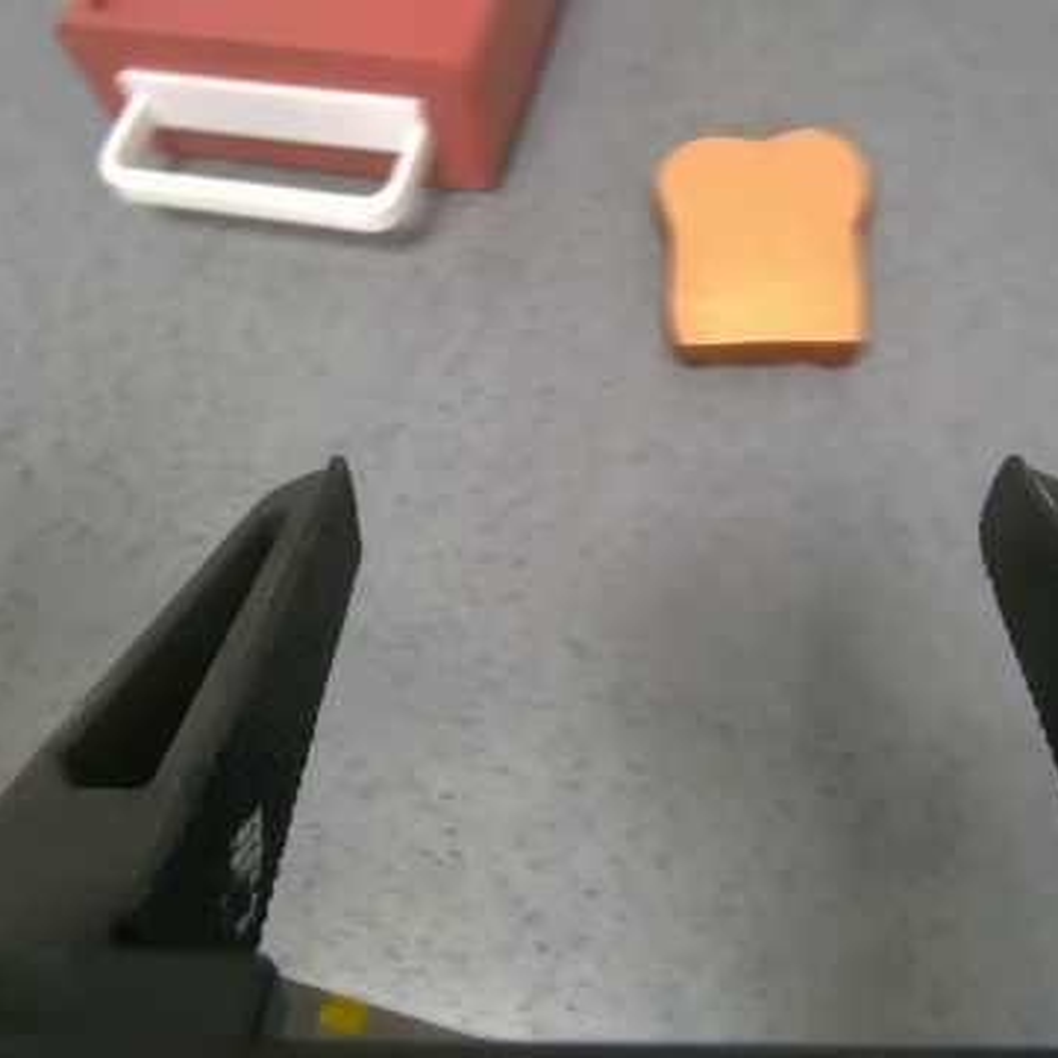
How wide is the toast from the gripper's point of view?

8.2 centimeters

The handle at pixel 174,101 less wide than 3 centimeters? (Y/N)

N

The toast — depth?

42.3 centimeters

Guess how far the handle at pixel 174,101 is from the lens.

44.6 centimeters

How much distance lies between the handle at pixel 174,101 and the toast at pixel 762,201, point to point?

27.9 centimeters

